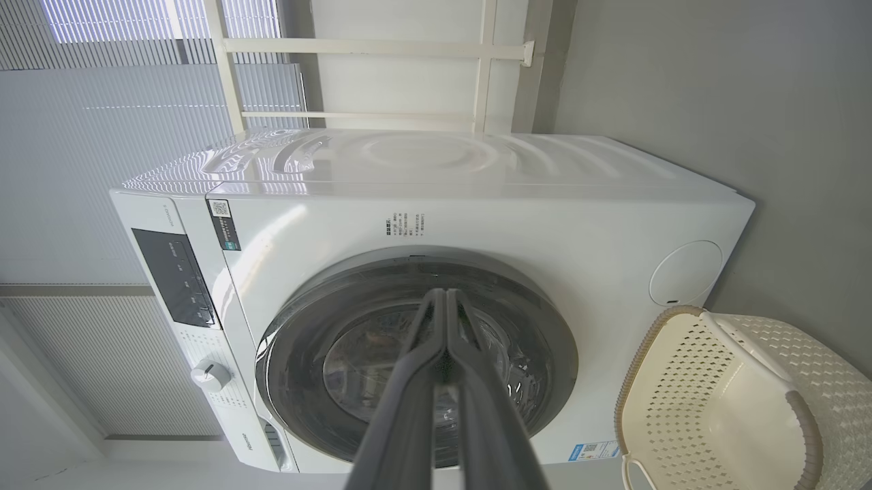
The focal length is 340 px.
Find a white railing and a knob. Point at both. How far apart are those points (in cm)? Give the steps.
White railing: pixel (488, 52), depth ≈ 94.3 cm
Knob: pixel (210, 375), depth ≈ 48.0 cm
Difference across the image ≈ 87.9 cm
Depth difference = 94.3 - 48.0 = 46.3 cm
Distance = √(difference across the image² + depth difference²) = √(87.9² + 46.3²) = 99.3 cm
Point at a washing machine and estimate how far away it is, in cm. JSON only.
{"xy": [301, 226], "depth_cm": 37.8}
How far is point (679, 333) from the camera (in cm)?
42.5
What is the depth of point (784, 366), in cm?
28.0
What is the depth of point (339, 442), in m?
0.53
